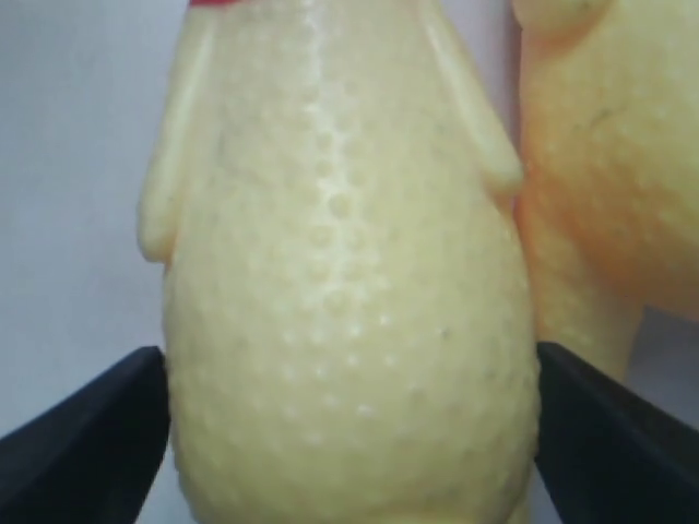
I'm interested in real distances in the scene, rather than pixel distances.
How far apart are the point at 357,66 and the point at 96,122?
101mm

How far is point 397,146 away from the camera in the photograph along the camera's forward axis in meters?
0.089

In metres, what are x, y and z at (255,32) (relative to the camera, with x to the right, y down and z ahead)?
(-0.016, -0.037, 0.096)

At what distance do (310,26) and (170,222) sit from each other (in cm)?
4.2

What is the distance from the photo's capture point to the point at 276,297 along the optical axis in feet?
0.270

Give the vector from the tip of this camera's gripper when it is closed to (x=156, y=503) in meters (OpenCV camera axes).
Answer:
(-0.055, 0.045, 0.038)

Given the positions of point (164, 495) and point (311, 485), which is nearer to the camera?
point (311, 485)

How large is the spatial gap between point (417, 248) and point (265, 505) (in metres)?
0.045

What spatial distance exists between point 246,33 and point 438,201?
1.79 inches

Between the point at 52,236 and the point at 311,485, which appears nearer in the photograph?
the point at 311,485

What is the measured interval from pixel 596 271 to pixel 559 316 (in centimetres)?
1.3

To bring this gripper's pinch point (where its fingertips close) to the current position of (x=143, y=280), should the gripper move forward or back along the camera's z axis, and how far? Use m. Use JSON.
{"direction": "forward", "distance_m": 0.038}

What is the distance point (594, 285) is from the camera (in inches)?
4.44

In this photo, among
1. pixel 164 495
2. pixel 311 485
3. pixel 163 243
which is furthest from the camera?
pixel 164 495

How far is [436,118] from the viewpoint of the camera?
9.4 centimetres

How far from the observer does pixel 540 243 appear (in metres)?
0.115

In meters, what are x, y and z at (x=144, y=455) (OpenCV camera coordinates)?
(-0.040, 0.042, 0.106)

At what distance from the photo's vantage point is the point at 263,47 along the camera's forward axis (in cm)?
9.4

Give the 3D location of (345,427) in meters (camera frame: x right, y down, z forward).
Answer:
(0.000, 0.027, 0.078)

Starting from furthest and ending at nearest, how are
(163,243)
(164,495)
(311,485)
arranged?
(164,495) → (163,243) → (311,485)

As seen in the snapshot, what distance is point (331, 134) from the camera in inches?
3.46

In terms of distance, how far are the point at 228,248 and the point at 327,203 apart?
1.8 cm

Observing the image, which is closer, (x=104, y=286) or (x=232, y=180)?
(x=232, y=180)

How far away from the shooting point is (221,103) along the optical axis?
9.6 centimetres

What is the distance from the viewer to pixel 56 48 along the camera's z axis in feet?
0.522

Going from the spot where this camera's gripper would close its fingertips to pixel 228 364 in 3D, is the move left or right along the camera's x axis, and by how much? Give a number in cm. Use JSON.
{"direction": "left", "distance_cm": 1.8}

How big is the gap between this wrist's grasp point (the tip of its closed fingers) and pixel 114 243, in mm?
84
